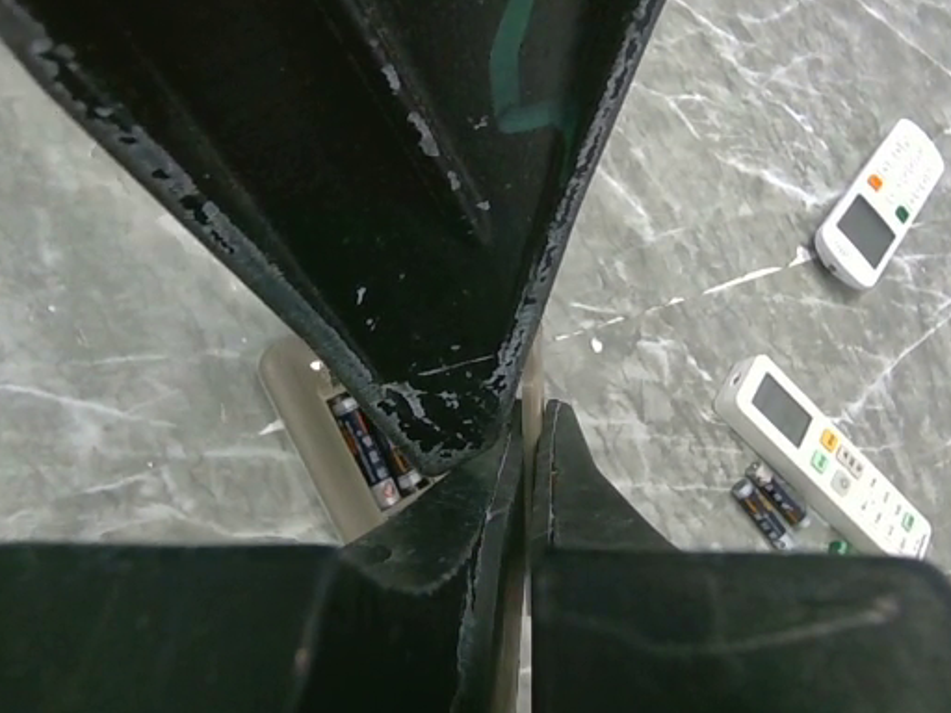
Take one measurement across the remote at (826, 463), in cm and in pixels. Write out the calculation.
Real size: about 3.7 cm
Edges: (799, 491), (848, 442)
Size in pixels = sqrt((848 - 799)^2 + (491 - 442)^2) = 69 px
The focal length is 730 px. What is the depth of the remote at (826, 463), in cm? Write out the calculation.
Depth = focal length * real size / size in pixels = 730 * 3.7 / 69 = 39.1 cm
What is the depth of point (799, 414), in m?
0.375
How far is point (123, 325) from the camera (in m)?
0.255
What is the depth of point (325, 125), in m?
0.075
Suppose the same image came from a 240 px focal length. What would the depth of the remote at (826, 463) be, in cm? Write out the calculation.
Depth = focal length * real size / size in pixels = 240 * 3.7 / 69 = 12.9 cm
